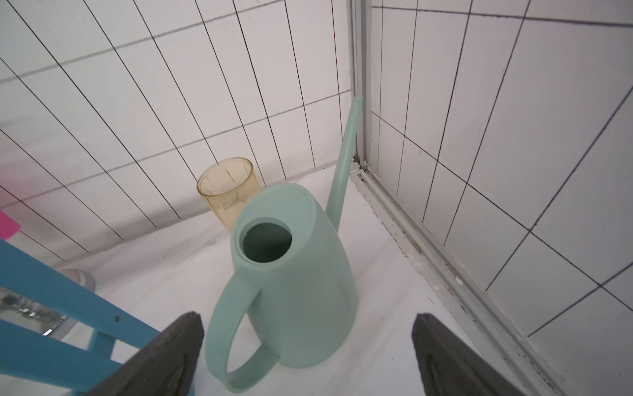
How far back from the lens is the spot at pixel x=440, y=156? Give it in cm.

32.3 cm

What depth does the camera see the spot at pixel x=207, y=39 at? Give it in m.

0.347 m

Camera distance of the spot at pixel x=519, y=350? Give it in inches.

10.4 in

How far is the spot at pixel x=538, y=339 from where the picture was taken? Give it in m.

0.261 m

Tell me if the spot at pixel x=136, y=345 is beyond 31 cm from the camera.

No

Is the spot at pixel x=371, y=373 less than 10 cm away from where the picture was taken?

No

